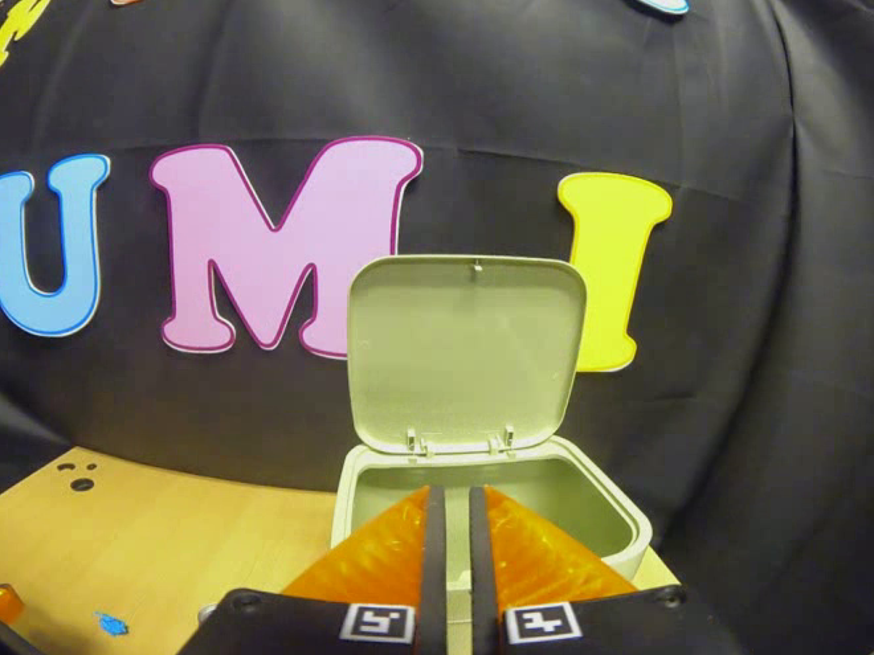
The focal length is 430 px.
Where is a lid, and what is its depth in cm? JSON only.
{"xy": [461, 320], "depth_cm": 33.6}
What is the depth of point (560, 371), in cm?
36.2
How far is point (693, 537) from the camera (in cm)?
64.8
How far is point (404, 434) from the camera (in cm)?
36.0
